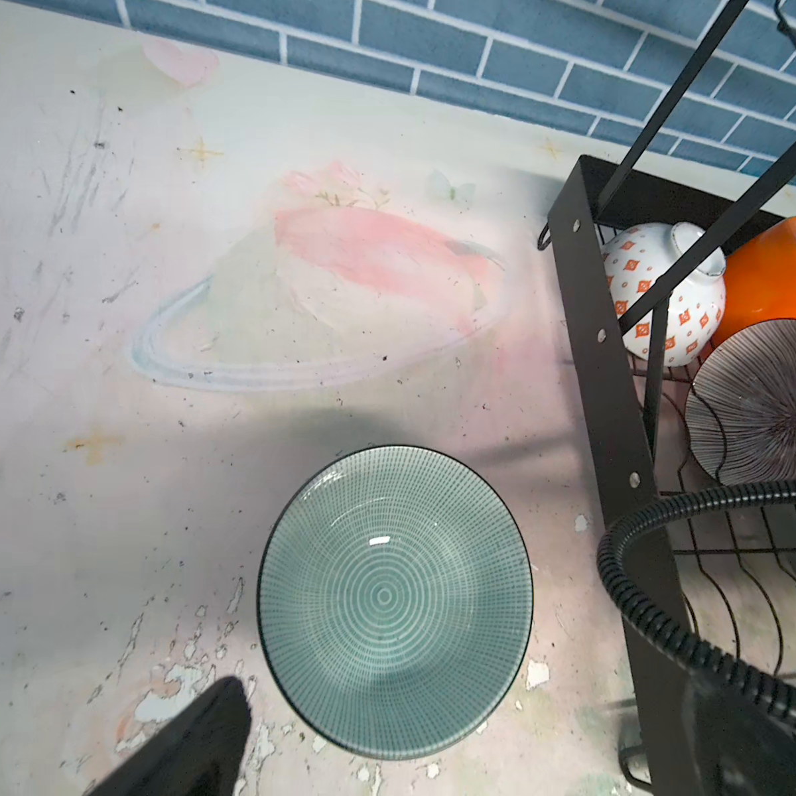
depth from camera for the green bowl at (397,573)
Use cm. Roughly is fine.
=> Depth: 23 cm.
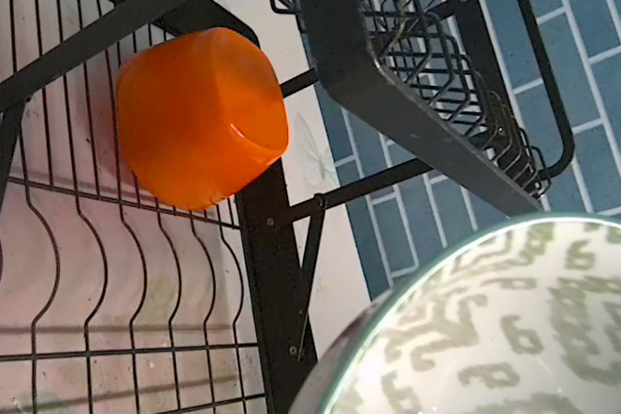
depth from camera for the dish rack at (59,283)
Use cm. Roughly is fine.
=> Depth: 37 cm.
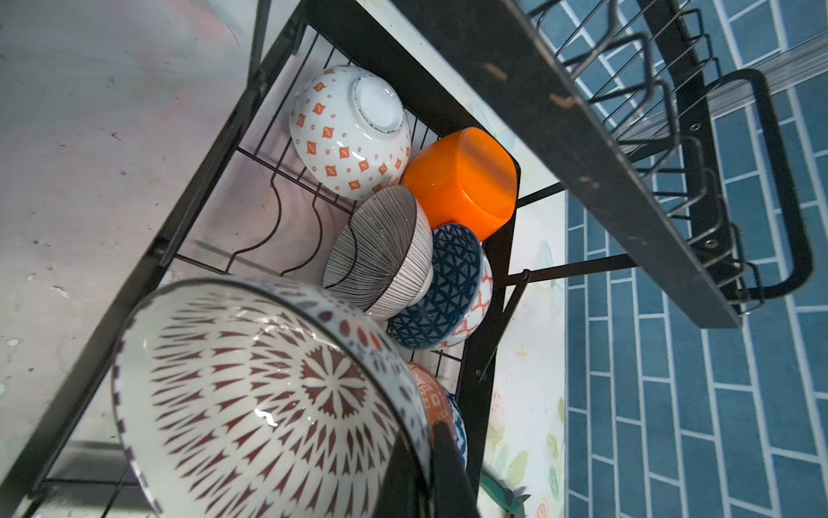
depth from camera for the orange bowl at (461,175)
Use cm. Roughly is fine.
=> Depth: 26 cm.
